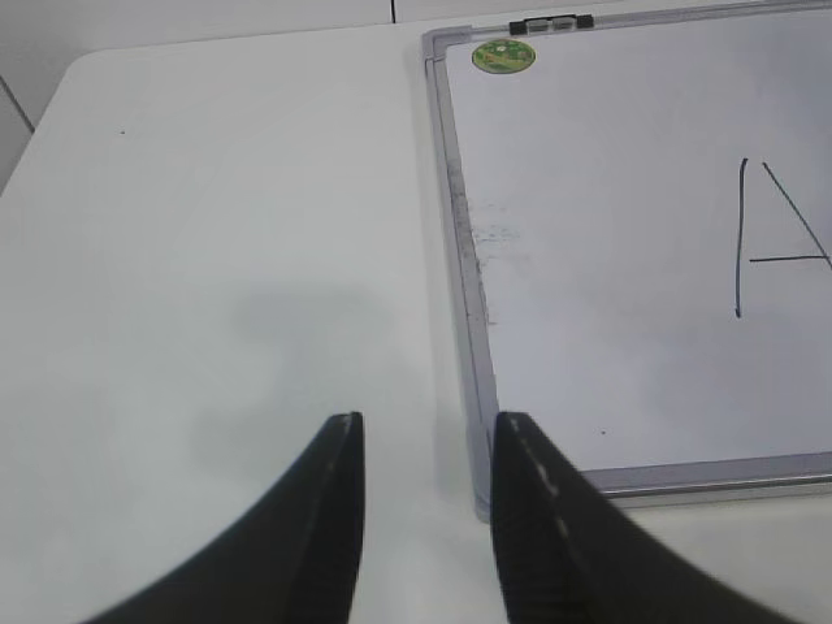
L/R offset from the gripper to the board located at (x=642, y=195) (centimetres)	15.4 to the right
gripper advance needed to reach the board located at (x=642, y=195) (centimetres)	34.3
